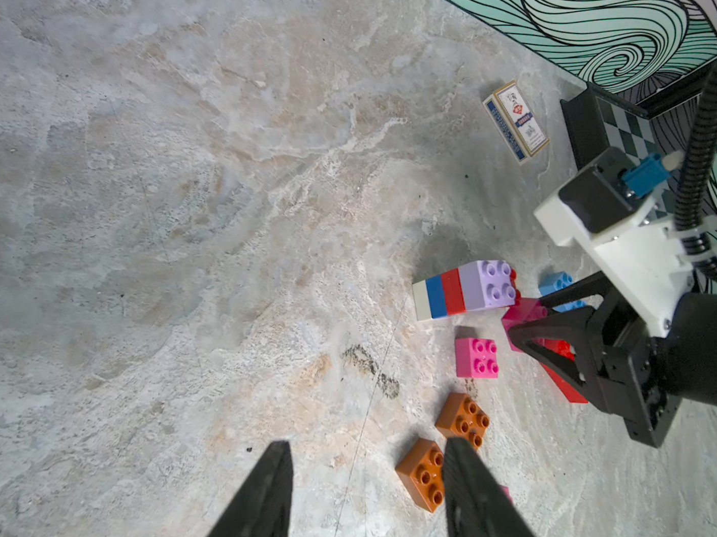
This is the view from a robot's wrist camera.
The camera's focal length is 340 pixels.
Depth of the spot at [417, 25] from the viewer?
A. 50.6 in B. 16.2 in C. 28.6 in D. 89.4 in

B

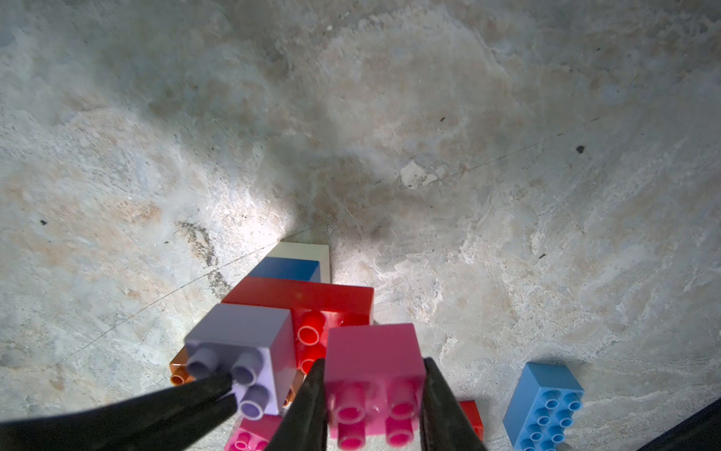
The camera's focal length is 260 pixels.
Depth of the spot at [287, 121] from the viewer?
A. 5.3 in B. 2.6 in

A

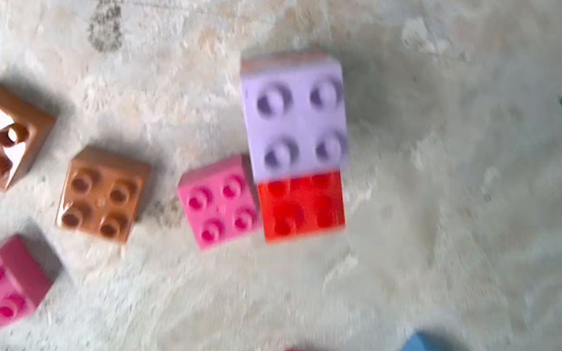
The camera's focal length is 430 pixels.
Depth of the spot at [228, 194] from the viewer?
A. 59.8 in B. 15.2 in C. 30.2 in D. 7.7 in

D

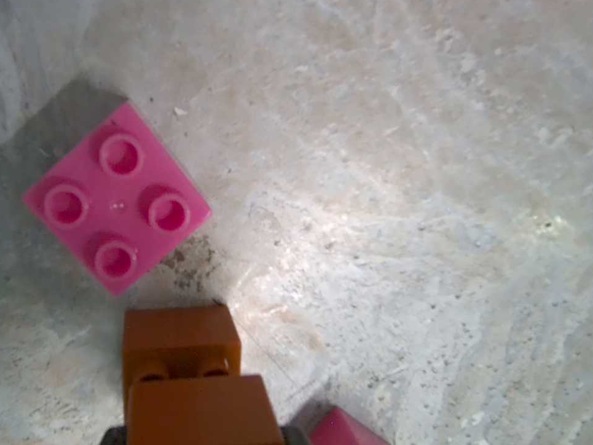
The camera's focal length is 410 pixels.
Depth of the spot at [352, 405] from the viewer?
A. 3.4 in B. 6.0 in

B

